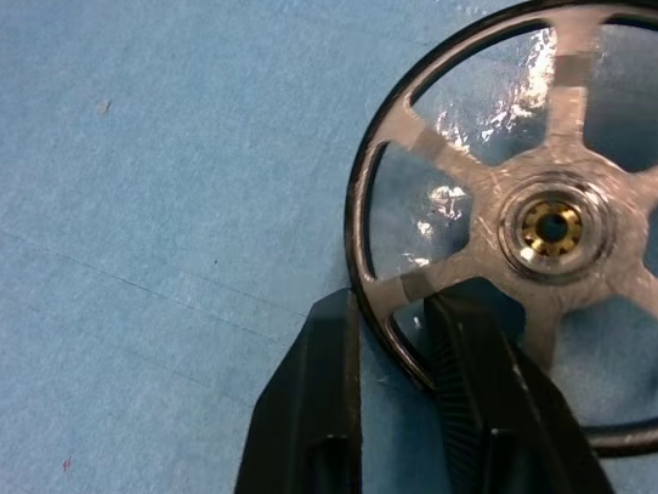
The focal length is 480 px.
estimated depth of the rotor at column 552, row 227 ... 8.4 cm
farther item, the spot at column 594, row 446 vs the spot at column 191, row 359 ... The spot at column 191, row 359
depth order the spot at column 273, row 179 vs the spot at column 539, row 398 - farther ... The spot at column 273, row 179
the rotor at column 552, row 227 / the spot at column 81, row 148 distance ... 13.1 cm
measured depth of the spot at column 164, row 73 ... 14.7 cm
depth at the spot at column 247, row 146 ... 13.5 cm
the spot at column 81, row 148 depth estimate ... 14.4 cm
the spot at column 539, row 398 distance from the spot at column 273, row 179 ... 8.7 cm
